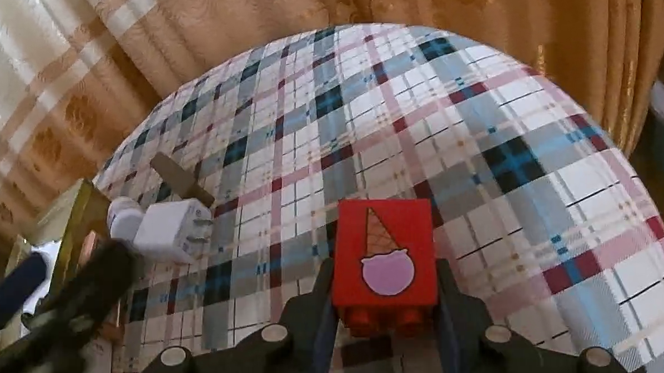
Compared to 7.5cm, is the red toy block at x=386, y=275 wider? (Y/N) N
Work out how long the red toy block at x=386, y=275 is. A rough figure will do. Roughly 4cm.
the depth at the red toy block at x=386, y=275? A rough figure will do. Depth: 10cm.
